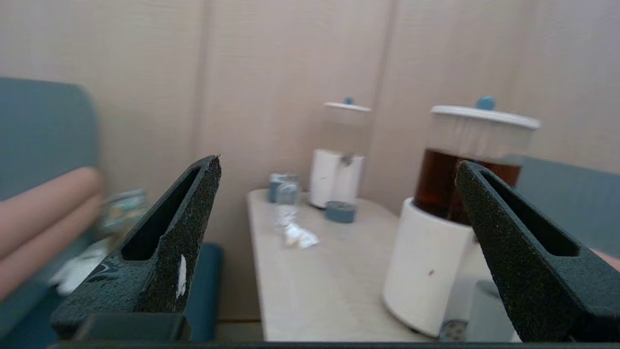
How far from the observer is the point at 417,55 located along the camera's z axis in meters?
1.589

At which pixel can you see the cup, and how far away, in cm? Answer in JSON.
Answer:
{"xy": [484, 310], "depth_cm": 50.3}

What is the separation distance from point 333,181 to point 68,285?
1.005 metres

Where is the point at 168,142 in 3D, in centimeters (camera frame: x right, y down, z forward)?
(-64.8, -16.4, 144.3)

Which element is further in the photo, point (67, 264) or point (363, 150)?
point (363, 150)

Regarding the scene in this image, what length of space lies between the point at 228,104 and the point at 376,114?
742 mm

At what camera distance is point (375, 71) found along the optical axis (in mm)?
1576

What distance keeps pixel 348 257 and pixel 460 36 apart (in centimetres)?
134.4

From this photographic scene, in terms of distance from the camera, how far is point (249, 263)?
5.321 ft

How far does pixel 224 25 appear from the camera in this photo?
1.389 meters

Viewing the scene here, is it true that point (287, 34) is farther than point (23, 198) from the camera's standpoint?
Yes

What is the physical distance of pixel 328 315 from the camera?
62.7cm

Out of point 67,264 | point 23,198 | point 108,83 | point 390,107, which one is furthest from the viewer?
point 390,107

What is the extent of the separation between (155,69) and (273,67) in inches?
20.33

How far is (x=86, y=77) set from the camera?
1307 millimetres

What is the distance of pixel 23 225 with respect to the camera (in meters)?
0.781

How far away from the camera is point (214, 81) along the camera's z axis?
4.695 ft

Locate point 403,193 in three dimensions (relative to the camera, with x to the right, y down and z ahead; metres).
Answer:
(0.523, 0.083, 1.763)
